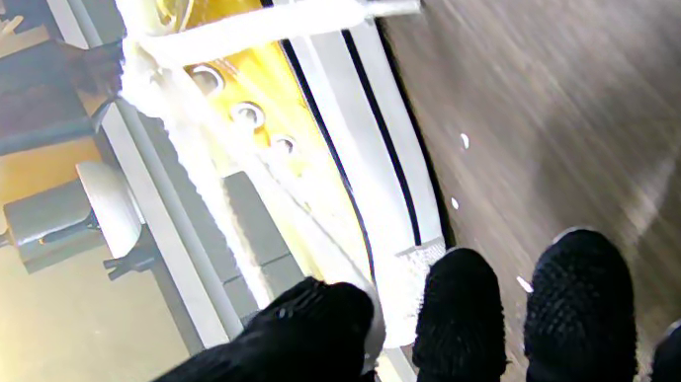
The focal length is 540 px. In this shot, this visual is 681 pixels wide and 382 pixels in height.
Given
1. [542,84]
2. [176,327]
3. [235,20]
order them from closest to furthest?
[542,84]
[235,20]
[176,327]

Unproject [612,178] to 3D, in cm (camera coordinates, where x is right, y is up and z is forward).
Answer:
(5.9, 0.3, 11.0)

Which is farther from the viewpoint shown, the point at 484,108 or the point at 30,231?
the point at 30,231

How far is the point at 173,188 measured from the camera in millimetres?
678

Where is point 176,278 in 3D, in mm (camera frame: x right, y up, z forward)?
(-174, -98, 620)

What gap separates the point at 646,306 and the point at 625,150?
4.0cm

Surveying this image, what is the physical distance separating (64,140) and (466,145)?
2.158ft

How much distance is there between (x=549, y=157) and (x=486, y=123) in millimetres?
27

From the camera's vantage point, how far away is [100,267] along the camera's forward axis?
0.634 metres

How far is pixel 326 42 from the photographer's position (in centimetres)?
18.2

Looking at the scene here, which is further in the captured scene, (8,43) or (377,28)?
(8,43)

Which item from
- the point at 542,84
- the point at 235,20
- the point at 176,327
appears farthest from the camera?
the point at 176,327

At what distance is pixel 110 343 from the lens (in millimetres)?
590

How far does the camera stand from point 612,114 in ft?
0.338

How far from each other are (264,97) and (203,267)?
465 millimetres

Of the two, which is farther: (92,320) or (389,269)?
(92,320)

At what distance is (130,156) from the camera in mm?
706

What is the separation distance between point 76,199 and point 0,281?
11.4 centimetres

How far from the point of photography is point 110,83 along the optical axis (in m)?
0.769

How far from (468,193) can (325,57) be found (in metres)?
0.066

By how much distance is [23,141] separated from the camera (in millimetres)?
725

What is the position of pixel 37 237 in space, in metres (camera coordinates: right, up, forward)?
(-0.327, -0.055, 0.657)

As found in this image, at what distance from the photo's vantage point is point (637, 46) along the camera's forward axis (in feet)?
0.297
